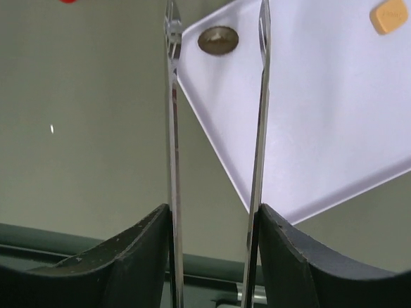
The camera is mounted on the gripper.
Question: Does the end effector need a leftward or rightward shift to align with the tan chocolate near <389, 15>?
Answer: right

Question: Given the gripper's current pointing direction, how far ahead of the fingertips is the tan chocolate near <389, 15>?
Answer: 18.5 centimeters

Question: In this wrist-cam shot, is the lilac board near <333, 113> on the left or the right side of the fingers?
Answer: right

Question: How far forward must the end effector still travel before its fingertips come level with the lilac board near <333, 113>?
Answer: 14.2 centimeters

